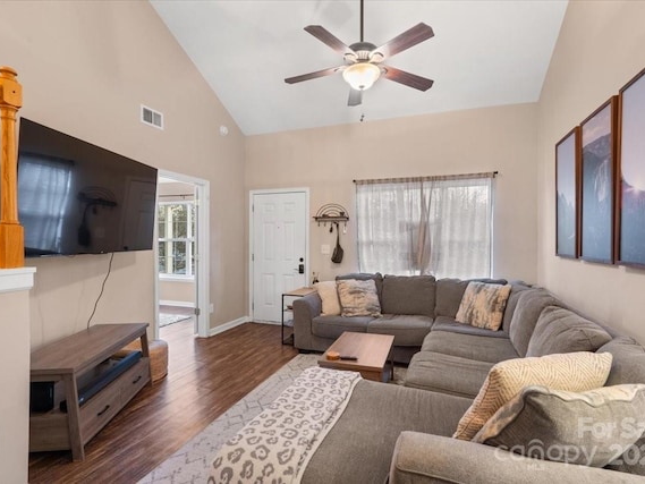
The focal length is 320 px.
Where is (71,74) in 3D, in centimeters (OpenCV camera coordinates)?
(-209, -140, 275)

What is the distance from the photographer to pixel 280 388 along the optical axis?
2.91 metres

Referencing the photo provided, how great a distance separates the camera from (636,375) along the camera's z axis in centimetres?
109

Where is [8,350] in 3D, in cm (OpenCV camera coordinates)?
(-160, 56, 169)

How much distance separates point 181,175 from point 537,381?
4032mm

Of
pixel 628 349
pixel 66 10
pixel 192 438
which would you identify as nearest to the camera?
pixel 628 349

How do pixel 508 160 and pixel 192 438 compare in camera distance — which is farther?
pixel 508 160

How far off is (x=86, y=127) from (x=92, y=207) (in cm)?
82

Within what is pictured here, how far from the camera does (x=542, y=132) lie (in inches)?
143

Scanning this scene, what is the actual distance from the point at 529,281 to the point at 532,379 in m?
3.36

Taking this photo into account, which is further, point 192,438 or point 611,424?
point 192,438

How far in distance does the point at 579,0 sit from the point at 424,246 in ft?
8.91

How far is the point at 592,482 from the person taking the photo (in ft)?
2.62

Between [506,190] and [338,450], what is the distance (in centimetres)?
380

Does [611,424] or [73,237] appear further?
[73,237]

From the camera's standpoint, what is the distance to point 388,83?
393 cm

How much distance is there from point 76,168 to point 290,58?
102 inches

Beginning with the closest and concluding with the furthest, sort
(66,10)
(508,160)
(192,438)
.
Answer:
1. (192,438)
2. (66,10)
3. (508,160)

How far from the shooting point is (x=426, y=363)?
2294mm

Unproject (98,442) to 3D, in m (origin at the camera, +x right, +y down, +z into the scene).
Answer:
(-1.48, 1.32, 2.16)

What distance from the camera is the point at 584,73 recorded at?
2.42m

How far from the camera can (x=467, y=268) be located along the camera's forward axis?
13.3 ft

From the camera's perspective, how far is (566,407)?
0.86m
